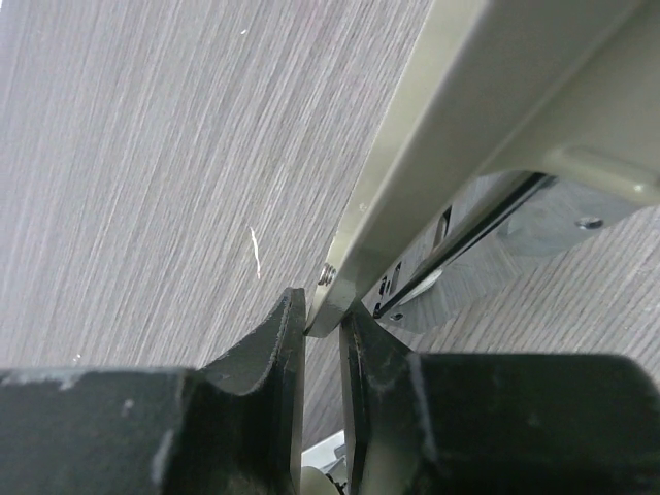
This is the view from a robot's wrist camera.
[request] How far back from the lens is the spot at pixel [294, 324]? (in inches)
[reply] Its depth is about 4.2in.
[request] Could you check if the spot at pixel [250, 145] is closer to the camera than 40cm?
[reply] Yes
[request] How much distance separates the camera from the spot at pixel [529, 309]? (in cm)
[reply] I'd estimate 14.4cm.
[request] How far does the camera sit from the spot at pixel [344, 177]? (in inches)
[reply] Looks like 7.0in.
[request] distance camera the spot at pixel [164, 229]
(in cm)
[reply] The spot at pixel [164, 229] sits about 23.5cm away.
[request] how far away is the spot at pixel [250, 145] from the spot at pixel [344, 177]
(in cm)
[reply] 5.7cm or so.
